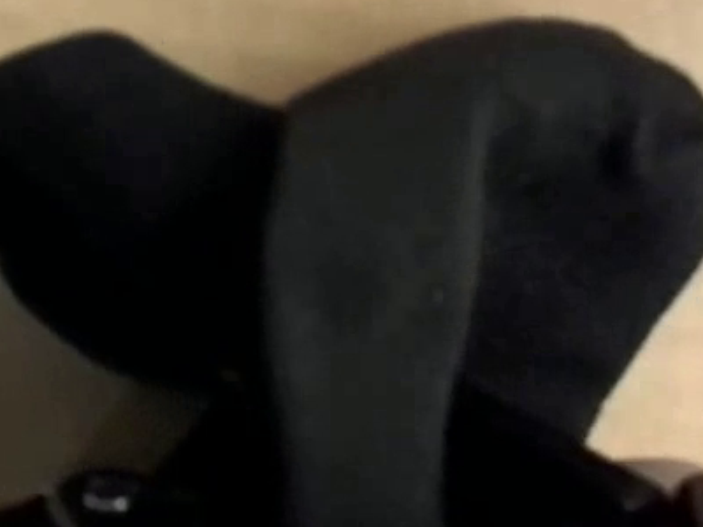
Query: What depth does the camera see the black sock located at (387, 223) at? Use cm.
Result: around 13.9 cm
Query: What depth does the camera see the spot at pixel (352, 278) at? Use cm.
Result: around 13.6 cm
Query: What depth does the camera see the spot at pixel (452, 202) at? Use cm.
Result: around 14.1 cm
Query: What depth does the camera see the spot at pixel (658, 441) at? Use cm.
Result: around 18.1 cm
